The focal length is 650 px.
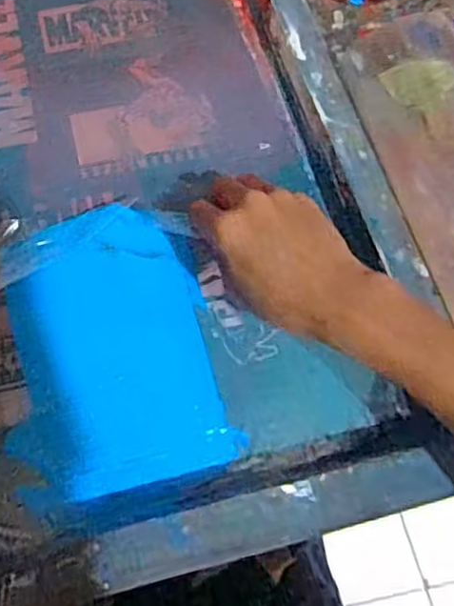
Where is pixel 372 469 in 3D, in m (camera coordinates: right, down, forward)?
(0.083, 0.092, 0.454)

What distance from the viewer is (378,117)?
551 mm

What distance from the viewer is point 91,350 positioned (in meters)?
0.474

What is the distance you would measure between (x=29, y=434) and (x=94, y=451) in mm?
45

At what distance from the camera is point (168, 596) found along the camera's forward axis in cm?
50.1

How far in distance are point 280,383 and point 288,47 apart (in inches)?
10.31

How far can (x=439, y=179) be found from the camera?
0.548 m

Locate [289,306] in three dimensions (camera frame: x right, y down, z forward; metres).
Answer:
(0.034, -0.002, 0.407)

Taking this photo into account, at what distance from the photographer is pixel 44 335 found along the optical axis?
46.4cm

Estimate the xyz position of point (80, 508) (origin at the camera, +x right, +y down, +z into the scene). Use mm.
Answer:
(-97, 125, 451)

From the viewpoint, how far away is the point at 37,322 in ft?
1.518

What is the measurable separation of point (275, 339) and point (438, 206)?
0.571ft

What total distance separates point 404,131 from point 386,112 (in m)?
0.020

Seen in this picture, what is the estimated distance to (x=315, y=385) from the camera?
498mm

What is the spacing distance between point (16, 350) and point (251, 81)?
296 millimetres

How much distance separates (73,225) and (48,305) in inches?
2.44

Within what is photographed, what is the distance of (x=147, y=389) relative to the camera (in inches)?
18.85

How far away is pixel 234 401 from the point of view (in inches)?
18.94
